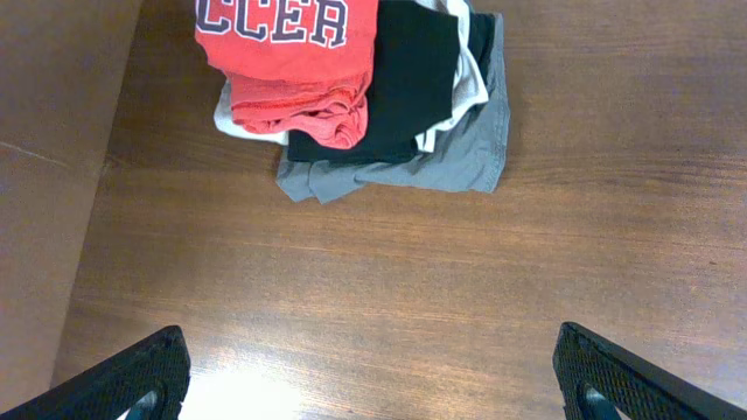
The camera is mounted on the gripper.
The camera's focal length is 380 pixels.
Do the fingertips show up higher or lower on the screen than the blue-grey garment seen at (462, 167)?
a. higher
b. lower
b
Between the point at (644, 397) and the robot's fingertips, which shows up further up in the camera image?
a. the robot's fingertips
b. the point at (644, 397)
a
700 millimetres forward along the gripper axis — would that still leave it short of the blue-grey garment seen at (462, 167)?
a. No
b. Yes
a
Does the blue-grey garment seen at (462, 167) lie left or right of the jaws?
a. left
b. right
b
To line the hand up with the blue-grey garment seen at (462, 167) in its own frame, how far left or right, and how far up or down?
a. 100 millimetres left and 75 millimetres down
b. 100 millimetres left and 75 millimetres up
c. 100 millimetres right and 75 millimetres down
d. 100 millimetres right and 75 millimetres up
c
